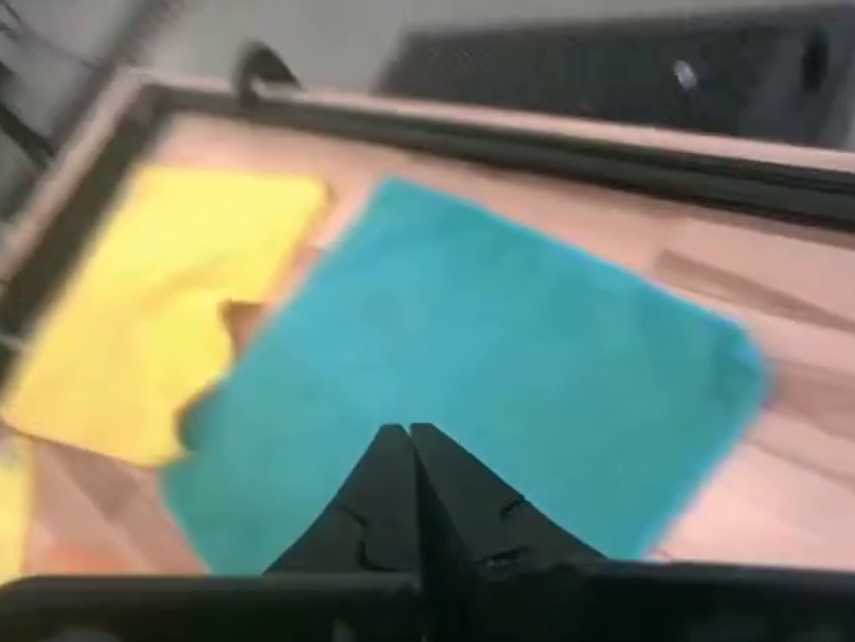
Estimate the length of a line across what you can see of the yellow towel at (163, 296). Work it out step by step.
True size ≈ 28.2 cm
Edge pixels: (76, 446), (236, 172)
Size in the image = √((236 − 76)² + (446 − 172)²) = 317 px
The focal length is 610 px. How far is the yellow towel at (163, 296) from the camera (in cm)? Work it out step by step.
Depth = focal length × true size ÷ size in the image = 610 × 28.2 ÷ 317 = 54.3 cm
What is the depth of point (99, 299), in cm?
59.1
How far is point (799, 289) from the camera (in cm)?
28.9
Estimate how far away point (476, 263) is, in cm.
38.9
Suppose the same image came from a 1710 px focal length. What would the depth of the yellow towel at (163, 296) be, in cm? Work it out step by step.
Depth = focal length × true size ÷ size in the image = 1710 × 28.2 ÷ 317 = 152.1 cm
